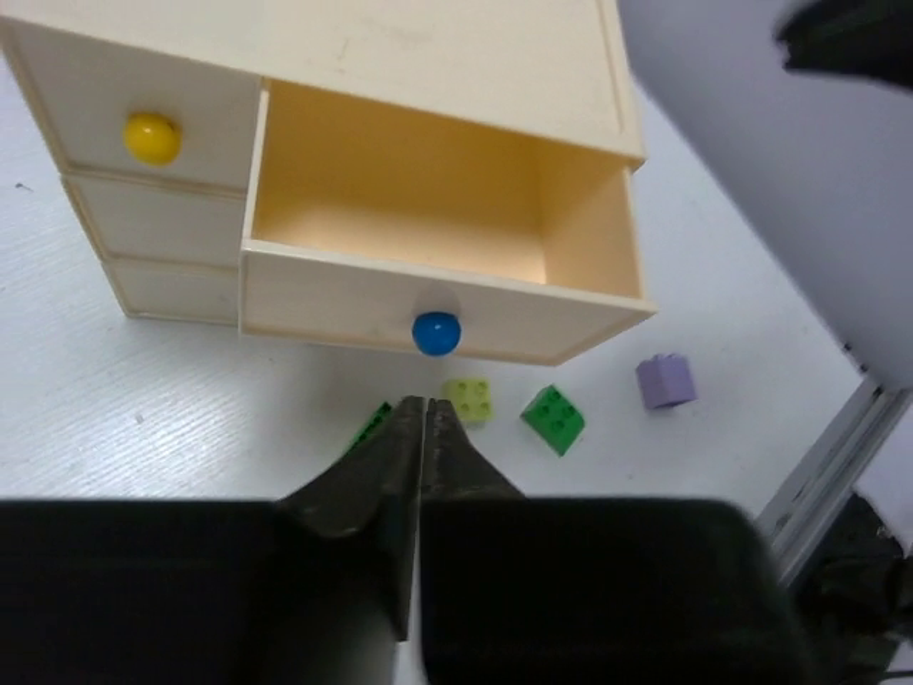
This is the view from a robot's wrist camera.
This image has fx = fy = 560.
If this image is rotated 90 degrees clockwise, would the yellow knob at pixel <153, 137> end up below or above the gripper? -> above
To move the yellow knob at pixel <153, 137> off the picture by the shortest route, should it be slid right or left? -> left
